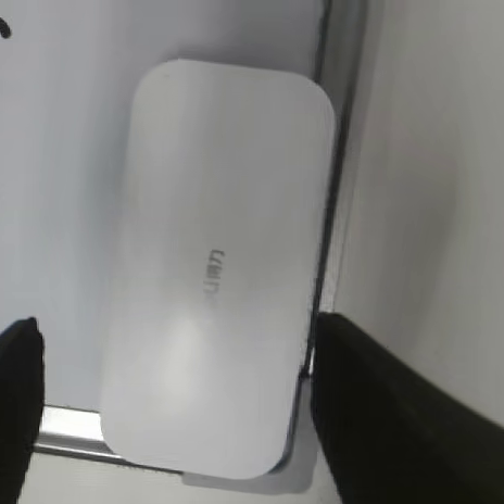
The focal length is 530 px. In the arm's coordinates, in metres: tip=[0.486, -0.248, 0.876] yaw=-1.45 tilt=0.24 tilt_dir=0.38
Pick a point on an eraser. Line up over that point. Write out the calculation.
Eraser: pixel (210, 262)
Going straight down, the gripper lands at: (181, 300)
Offset right in the picture ≈ 0.009 m
Offset up in the picture ≈ 0.012 m
Picture right, in the arm's axes = (cos(yaw), sin(yaw)) = (cos(-1.45), sin(-1.45)) = (0.121, -0.993)
Picture up, in the arm's axes = (-sin(yaw), cos(yaw)) = (0.993, 0.121)
Move = offset right * picture right + offset up * picture up = 0.009 * (0.121, -0.993) + 0.012 * (0.993, 0.121) = (0.013, -0.007) m
Target = tip + move = (0.486, -0.248) + (0.013, -0.007) = (0.499, -0.255) m
Distance to move = sqrt(0.013^2 + (-0.007)^2) = 0.015 m
Lined up to begin with (within 0.02 m)? 0.015 < 0.02, so yes
